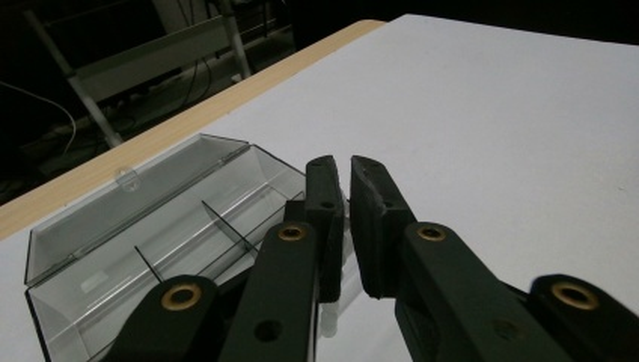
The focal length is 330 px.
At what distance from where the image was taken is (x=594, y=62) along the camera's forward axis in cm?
39.6

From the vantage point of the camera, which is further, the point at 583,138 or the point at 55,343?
the point at 583,138

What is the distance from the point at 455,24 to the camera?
0.529 meters

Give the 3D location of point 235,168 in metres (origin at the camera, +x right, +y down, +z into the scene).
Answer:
(-0.073, -0.011, 0.283)

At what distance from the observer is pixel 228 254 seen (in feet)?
0.750

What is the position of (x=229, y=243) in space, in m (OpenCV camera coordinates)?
(-0.071, 0.049, 0.259)

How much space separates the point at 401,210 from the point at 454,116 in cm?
30.5

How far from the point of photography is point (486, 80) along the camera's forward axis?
395mm

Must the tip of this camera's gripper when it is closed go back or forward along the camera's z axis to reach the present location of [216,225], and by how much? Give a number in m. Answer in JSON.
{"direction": "forward", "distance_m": 0.162}

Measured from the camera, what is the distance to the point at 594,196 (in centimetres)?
25.4

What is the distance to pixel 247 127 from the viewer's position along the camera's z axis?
0.384 metres

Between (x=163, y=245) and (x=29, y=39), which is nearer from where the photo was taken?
(x=163, y=245)

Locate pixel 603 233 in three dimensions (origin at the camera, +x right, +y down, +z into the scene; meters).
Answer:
(0.202, 0.037, 0.231)

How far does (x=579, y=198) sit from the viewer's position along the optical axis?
0.255 meters

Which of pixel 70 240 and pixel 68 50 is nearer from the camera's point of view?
pixel 70 240

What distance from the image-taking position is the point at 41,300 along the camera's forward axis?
0.685 ft

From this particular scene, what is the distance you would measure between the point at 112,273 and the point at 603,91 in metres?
0.503

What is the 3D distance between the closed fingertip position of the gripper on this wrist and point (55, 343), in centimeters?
19.9

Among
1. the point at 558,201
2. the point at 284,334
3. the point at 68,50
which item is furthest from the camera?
the point at 68,50

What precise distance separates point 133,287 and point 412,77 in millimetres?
379

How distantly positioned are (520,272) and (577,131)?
0.593 ft

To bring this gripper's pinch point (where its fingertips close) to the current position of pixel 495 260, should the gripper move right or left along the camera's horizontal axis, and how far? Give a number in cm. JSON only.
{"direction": "right", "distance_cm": 11.2}

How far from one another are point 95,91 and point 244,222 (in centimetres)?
148.3

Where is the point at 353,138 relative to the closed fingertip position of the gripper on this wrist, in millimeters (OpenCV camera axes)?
(25, -47, 232)

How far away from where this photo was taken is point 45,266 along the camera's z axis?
0.255m

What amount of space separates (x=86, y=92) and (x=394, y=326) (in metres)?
1.616

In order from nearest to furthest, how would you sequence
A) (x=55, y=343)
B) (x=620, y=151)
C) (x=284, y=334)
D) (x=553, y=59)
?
(x=284, y=334)
(x=55, y=343)
(x=620, y=151)
(x=553, y=59)
